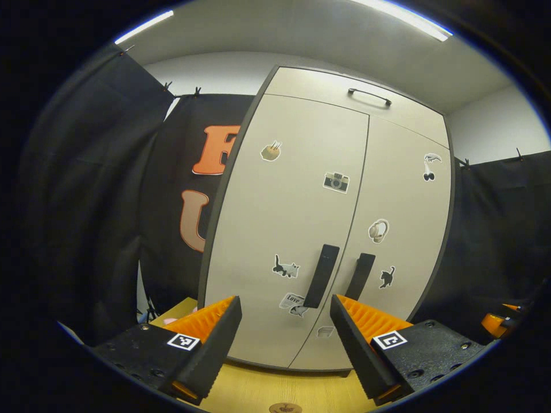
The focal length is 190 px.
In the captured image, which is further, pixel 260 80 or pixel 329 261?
pixel 260 80

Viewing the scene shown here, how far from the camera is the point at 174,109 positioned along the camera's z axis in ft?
3.014

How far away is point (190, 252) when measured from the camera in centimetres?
82.8

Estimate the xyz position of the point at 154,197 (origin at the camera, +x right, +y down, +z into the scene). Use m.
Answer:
(-0.631, -0.058, 0.808)

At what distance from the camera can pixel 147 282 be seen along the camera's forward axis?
759 mm

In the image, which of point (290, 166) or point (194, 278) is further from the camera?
point (194, 278)

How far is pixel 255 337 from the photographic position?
1.029ft

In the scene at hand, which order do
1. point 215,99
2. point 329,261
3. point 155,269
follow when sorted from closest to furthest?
1. point 329,261
2. point 155,269
3. point 215,99

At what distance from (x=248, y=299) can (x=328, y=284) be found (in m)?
0.159

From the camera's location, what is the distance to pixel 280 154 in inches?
13.08

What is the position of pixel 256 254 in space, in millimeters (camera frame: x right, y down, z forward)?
(-35, 101, 325)

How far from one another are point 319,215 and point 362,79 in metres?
0.447

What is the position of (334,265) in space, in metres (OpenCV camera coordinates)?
(0.106, 0.123, 0.306)

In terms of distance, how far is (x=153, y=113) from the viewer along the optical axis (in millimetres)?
774

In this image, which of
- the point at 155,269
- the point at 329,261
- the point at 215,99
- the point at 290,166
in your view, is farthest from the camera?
the point at 215,99

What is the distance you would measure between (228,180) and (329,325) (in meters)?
0.395

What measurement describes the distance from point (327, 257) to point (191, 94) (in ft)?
4.578

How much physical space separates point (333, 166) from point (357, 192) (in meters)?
0.071

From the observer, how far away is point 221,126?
3.034 ft

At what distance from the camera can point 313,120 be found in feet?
1.093

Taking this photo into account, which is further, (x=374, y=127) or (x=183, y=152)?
(x=183, y=152)

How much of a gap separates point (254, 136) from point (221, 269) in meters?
0.305

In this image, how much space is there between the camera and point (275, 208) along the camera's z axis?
0.326 metres
